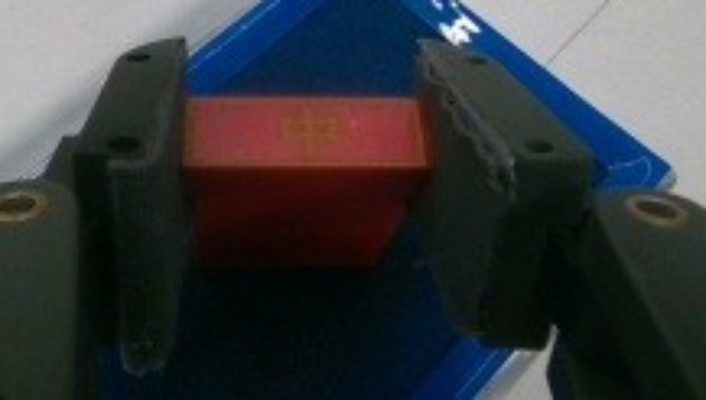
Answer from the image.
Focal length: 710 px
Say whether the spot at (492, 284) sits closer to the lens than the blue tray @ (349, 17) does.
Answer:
yes
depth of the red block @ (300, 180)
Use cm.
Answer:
about 10 centimeters
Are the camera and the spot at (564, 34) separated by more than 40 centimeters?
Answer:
no
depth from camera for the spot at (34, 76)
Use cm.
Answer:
about 15 centimeters
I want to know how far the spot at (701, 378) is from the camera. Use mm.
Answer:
about 60 millimeters
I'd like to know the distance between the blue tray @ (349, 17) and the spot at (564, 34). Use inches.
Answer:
about 2 inches
